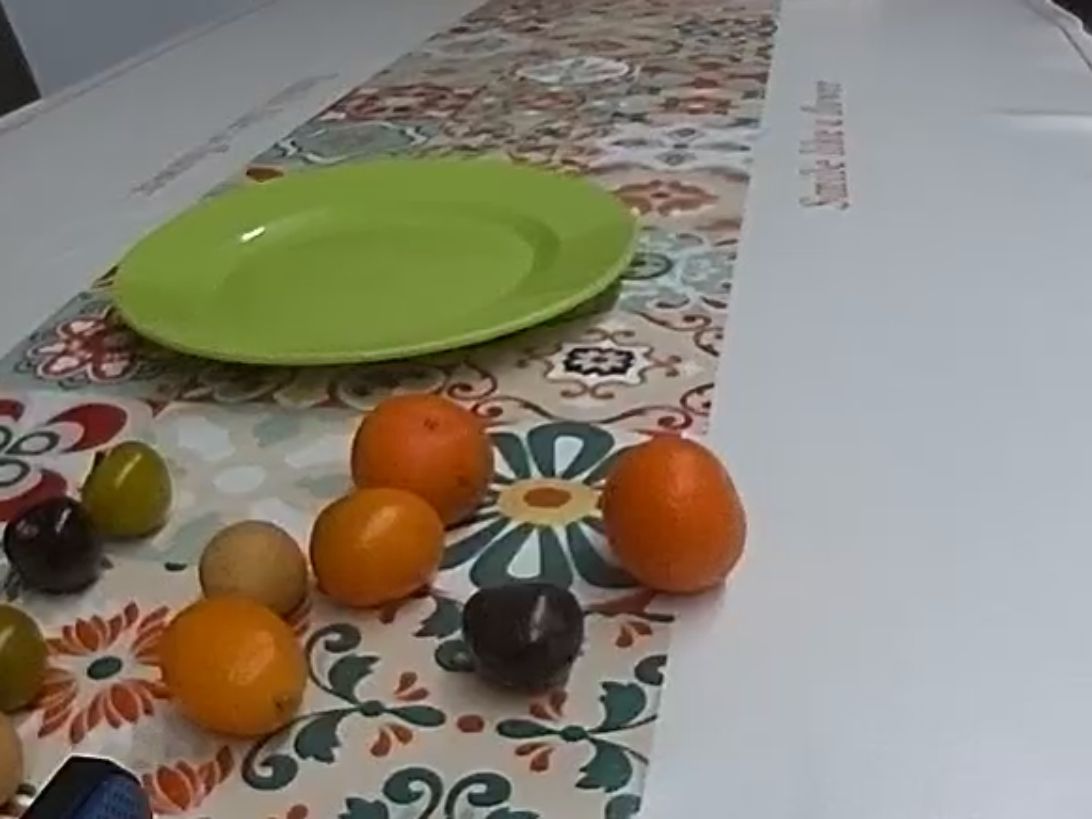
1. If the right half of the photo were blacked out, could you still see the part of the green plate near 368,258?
Yes
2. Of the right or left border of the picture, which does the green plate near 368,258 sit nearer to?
Left
